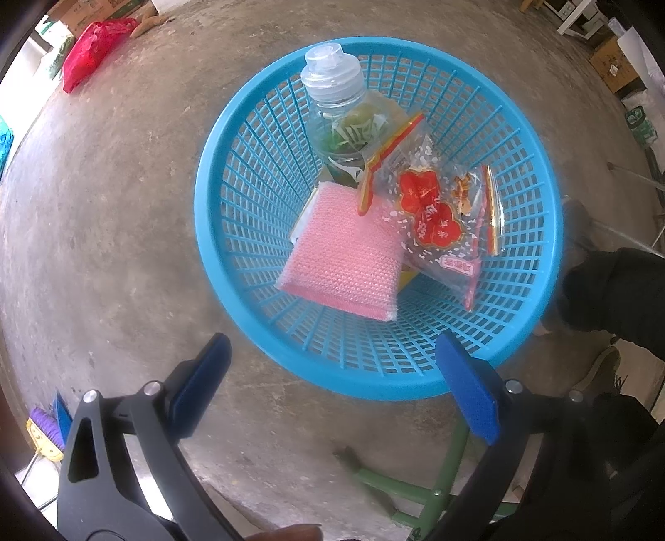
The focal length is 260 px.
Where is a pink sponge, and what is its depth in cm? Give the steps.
Position in the image: (345, 261)
Opposite edges: (301, 234), (400, 267)
Apparent size = √((400 − 301)² + (267 − 234)²) = 104 px
Actual size ≈ 7.8 cm
Distance = focal length × actual size ÷ apparent size = 260 × 7.8 ÷ 104 = 19.5 cm
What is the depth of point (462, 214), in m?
0.20
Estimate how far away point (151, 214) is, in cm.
34.9
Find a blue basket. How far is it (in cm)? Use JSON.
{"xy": [259, 166], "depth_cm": 19.0}
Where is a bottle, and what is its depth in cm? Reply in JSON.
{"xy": [349, 115], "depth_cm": 16.0}
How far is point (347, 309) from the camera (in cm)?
18.2
